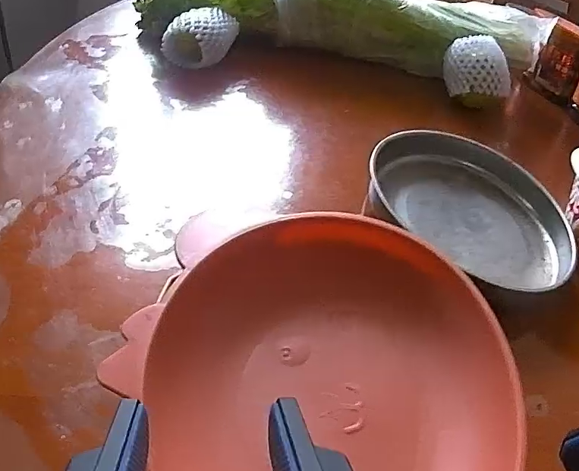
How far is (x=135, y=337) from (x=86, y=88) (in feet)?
0.901

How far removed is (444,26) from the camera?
1.285ft

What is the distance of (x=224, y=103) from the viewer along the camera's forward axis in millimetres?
339

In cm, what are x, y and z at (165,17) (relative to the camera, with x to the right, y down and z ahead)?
(-10.6, -20.6, 39.1)

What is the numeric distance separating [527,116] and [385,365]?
1.235 feet

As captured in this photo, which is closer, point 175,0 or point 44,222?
point 44,222

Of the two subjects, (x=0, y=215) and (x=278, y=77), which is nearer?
(x=0, y=215)

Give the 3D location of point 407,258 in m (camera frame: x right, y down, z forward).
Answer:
(0.051, 0.009, 0.196)

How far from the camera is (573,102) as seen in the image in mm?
462

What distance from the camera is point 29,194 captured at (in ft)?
0.789

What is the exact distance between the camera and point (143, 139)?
0.292 m

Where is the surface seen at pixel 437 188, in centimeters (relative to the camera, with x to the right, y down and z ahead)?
(9.7, -3.2, 29.5)

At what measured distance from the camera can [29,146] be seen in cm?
27.5

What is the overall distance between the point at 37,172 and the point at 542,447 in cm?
31.4

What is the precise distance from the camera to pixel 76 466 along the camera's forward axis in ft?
0.273

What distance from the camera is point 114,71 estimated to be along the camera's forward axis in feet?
1.214

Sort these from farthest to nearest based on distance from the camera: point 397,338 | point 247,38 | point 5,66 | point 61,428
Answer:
1. point 5,66
2. point 247,38
3. point 397,338
4. point 61,428

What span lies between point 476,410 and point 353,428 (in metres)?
0.048

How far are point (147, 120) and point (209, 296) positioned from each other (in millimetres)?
189

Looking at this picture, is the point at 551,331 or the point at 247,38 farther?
the point at 247,38

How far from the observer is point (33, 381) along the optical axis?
0.160m

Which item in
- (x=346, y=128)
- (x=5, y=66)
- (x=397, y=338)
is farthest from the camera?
(x=5, y=66)

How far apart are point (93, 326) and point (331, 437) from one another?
0.109 metres
